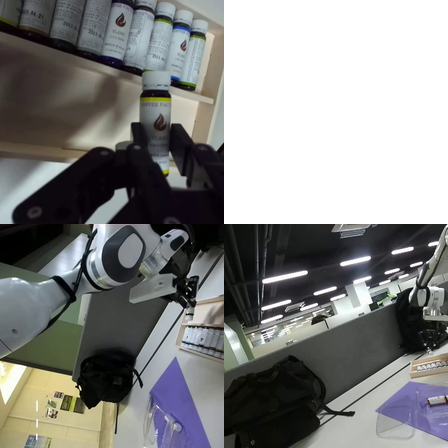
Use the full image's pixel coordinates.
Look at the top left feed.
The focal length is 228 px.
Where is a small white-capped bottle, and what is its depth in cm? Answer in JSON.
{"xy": [155, 109], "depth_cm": 16.2}
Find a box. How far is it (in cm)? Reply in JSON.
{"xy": [47, 102], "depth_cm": 20.9}
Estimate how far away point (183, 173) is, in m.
0.14
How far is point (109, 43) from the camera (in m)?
0.21
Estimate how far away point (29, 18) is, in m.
0.18
